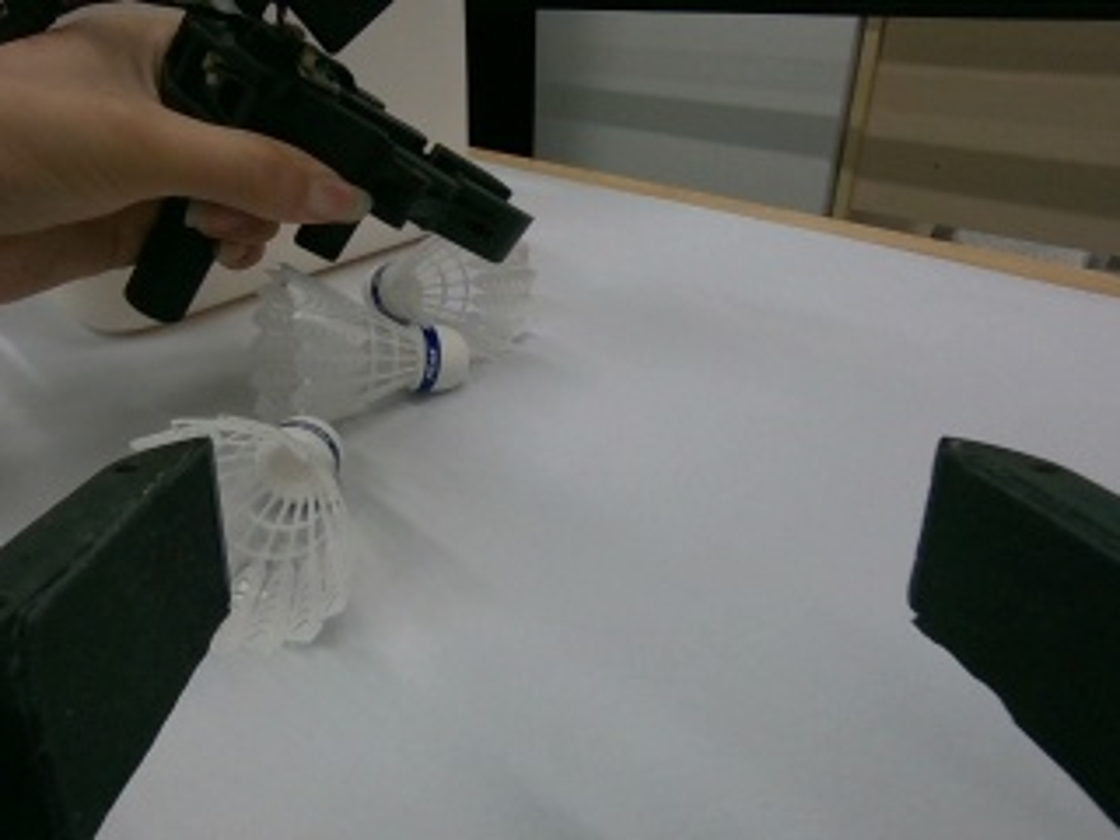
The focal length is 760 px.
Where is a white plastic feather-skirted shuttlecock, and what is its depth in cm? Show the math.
Pixel: (435, 288)
Edges: (368, 293), (529, 300)
Size in pixels = √((529 - 368)² + (300 - 293)²) = 161 px
Physical size ≈ 7.3 cm
Distance = focal length × physical size / size in pixels = 760 × 7.3 / 161 = 34.5 cm
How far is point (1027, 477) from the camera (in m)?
0.082
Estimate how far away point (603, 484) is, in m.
0.247
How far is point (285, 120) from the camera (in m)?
0.232
